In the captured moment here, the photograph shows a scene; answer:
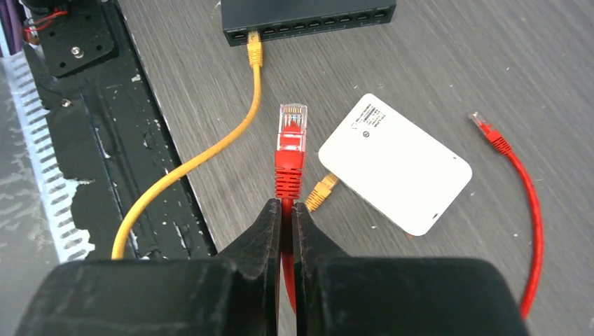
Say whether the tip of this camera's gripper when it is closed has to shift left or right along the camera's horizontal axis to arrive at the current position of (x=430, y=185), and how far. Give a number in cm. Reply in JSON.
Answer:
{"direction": "right", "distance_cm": 10.6}

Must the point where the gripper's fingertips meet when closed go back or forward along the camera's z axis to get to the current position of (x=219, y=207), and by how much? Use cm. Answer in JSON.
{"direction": "forward", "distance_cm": 11.5}

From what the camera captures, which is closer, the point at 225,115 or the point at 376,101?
the point at 376,101

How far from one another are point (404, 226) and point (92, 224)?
0.265 meters

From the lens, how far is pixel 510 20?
279 millimetres

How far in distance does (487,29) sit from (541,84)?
6.9 cm

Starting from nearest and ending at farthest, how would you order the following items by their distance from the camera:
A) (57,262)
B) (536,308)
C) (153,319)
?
(153,319) → (536,308) → (57,262)

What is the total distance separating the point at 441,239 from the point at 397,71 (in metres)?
0.154

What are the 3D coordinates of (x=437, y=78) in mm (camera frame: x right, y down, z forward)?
(131, -85, 273)

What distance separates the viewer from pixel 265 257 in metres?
0.080

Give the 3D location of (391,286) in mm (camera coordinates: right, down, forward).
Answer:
(11, 13, 33)

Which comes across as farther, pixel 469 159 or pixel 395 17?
pixel 395 17

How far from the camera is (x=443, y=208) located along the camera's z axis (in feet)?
0.736

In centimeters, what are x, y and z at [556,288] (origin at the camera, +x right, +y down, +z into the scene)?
(20.2, 8.9, 23.0)

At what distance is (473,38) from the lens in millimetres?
278

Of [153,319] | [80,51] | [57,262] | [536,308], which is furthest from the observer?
[80,51]

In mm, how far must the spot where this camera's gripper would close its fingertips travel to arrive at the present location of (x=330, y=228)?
113

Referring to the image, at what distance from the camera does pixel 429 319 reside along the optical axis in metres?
0.031

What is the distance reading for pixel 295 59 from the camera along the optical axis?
28.8 centimetres

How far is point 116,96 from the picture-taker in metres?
0.295

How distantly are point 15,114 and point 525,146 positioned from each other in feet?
1.563

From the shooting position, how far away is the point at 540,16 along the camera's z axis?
0.278m

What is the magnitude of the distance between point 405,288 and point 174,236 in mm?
258

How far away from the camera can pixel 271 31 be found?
28.5cm

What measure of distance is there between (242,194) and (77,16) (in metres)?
0.258

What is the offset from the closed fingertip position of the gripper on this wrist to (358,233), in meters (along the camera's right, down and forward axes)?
(0.057, 0.033, 0.101)
